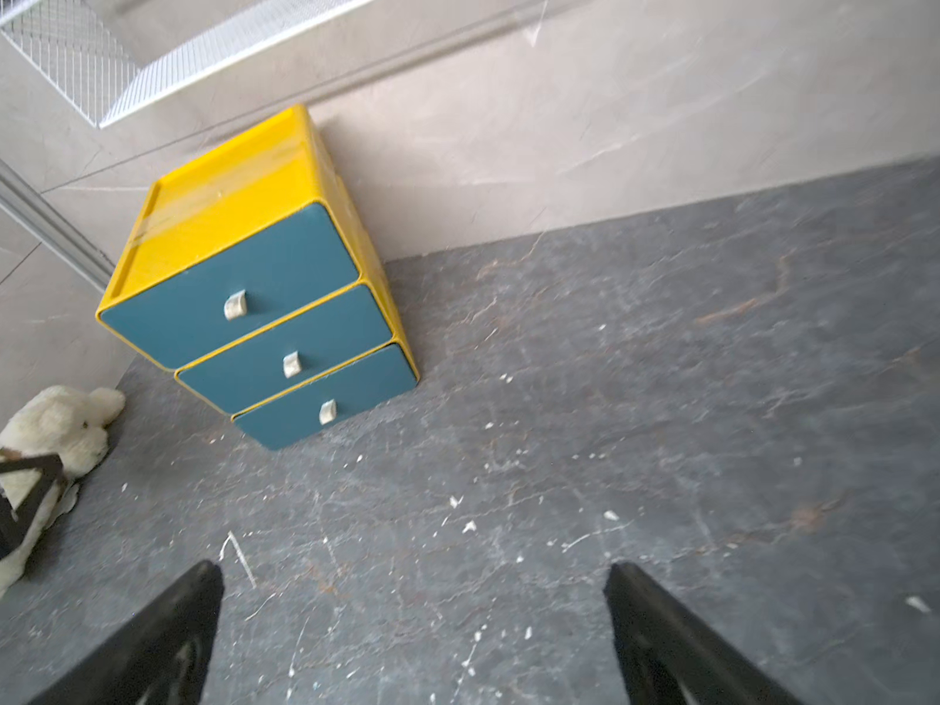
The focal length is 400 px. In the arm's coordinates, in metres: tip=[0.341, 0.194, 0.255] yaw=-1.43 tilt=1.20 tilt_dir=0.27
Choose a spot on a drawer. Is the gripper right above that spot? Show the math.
Drawer: pixel (341, 329)
Spot straight below the gripper: (535, 671)
Gap right in the image ≈ -0.117 m
Gap up in the image ≈ 0.223 m
Image right, in the arm's axes = (cos(yaw), sin(yaw)) = (cos(-1.43), sin(-1.43)) = (0.140, -0.990)
Image up, in the arm's axes = (-sin(yaw), cos(yaw)) = (0.990, 0.140)
Move = gap right × image right + gap up × image up = -0.117 × (0.140, -0.990) + 0.223 × (0.990, 0.140) = (0.204, 0.147) m
New position = tip + move = (0.341, 0.194) + (0.204, 0.147) = (0.545, 0.341) m
Distance to move = √(0.204² + 0.147²) = 0.251 m
Lined up (within 0.02 m)? 0.251 ≥ 0.02, so no
